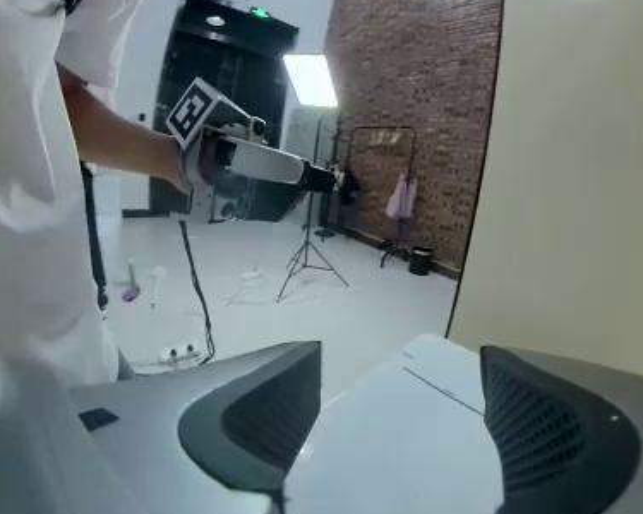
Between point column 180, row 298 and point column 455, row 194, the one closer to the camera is point column 180, row 298.
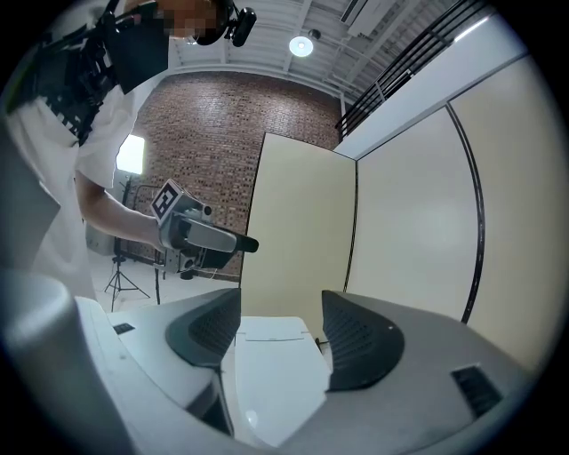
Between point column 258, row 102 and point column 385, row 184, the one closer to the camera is point column 385, row 184.
